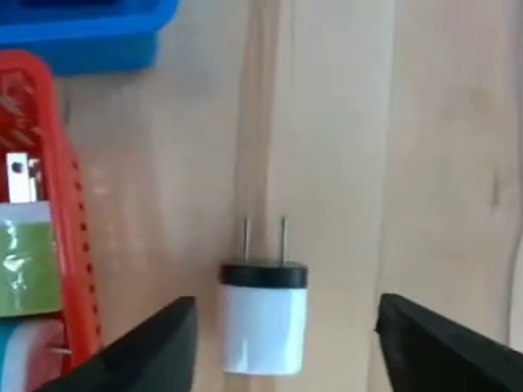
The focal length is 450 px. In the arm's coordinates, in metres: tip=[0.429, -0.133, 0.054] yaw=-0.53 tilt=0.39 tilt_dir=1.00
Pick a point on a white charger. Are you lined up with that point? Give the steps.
White charger: pixel (264, 285)
Where the gripper would land: (288, 307)
Gap right in the image ≈ -0.008 m
Gap up in the image ≈ 0.007 m
Image right, in the arm's axes = (cos(yaw), sin(yaw)) = (cos(-0.53), sin(-0.53)) = (0.863, -0.506)
Image up, in the arm's axes = (-sin(yaw), cos(yaw)) = (0.506, 0.863)
Move = gap right * image right + gap up * image up = -0.008 * (0.863, -0.506) + 0.007 * (0.506, 0.863) = (-0.003, 0.010) m
New position = tip + move = (0.429, -0.133) + (-0.003, 0.010) = (0.426, -0.123) m
Length of the move = sqrt((-0.003)^2 + 0.010^2) = 0.010 m
Lined up (within 0.02 m)? 0.010 < 0.02, so yes
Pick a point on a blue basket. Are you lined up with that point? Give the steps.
Blue basket: pixel (95, 40)
Where the gripper would land: (288, 307)
Gap right in the image ≈ -0.052 m
Gap up in the image ≈ 0.071 m
Image right, in the arm's axes = (cos(yaw), sin(yaw)) = (cos(-0.53), sin(-0.53)) = (0.863, -0.506)
Image up, in the arm's axes = (-sin(yaw), cos(yaw)) = (0.506, 0.863)
Move = gap right * image right + gap up * image up = -0.052 * (0.863, -0.506) + 0.071 * (0.506, 0.863) = (-0.009, 0.088) m
New position = tip + move = (0.429, -0.133) + (-0.009, 0.088) = (0.420, -0.045) m
Length of the move = sqrt((-0.009)^2 + 0.088^2) = 0.088 m
Lined up (within 0.02 m)? 0.088 >= 0.02, so no
